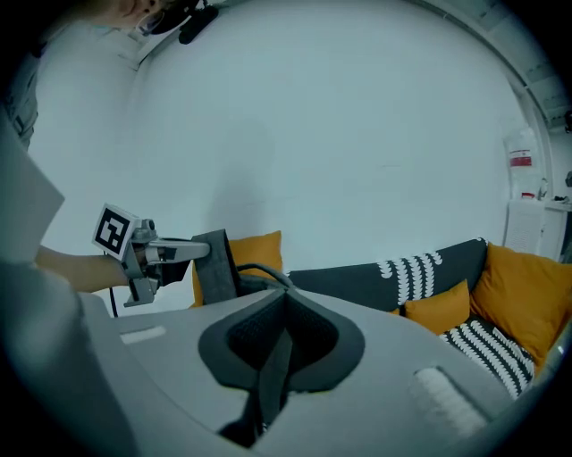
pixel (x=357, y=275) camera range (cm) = 44.5
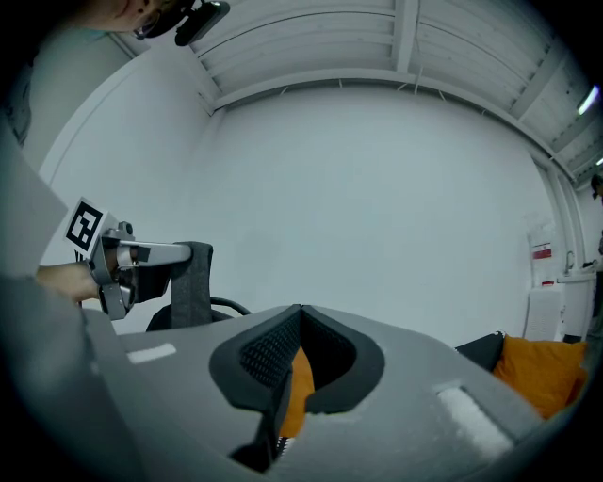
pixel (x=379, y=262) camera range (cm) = 60.0
